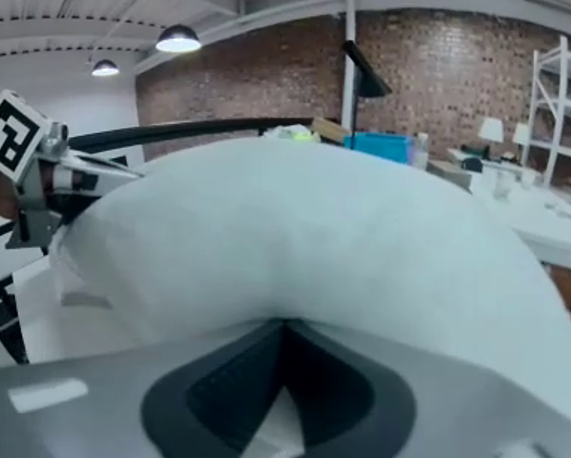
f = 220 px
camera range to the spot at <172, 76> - 392.6 centimetres
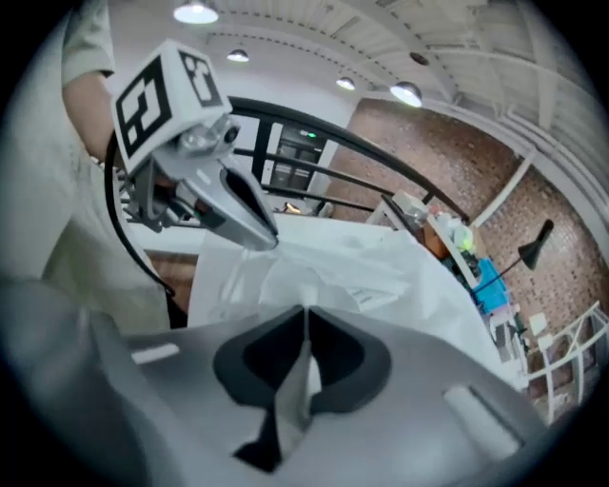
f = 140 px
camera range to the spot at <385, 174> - 327.9 centimetres
